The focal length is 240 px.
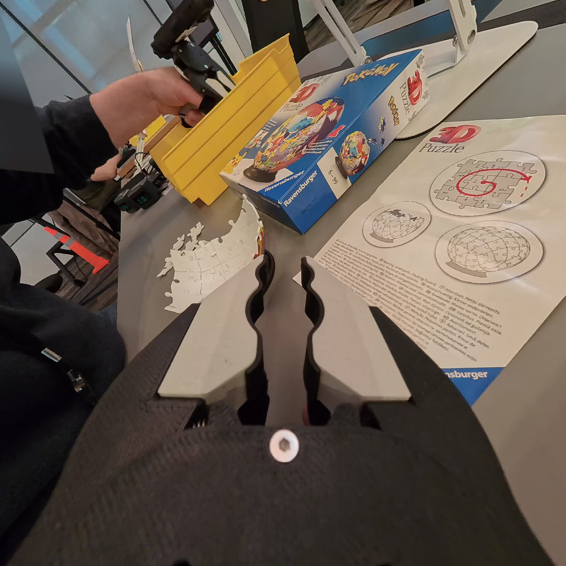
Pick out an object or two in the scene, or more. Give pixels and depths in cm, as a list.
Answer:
- paper instruction sheet (446, 244): 16.3 cm
- half-built curved white puzzle shell (214, 259): 27.8 cm
- grey table (143, 253): 49.5 cm
- blue puzzle box (337, 136): 22.0 cm

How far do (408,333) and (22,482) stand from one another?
318mm

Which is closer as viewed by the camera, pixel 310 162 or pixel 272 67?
pixel 310 162

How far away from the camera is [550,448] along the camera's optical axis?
95 mm

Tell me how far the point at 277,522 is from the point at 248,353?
0.040 metres

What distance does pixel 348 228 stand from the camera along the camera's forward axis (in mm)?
221

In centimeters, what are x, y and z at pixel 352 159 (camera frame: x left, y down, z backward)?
(-6.8, -12.1, -23.4)

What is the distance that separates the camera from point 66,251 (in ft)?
10.440

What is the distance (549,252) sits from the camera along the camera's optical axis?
5.12 inches

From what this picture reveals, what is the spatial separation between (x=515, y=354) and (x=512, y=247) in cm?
6.5

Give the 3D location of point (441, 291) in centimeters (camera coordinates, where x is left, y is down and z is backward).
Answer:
(-9.9, 0.5, -14.9)

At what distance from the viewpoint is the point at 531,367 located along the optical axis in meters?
0.110

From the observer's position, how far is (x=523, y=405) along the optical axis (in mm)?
105

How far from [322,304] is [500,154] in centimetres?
19.9

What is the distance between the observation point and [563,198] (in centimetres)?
14.0

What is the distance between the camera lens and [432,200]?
188mm

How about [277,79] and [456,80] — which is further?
[277,79]

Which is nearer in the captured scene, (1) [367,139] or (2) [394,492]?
(2) [394,492]
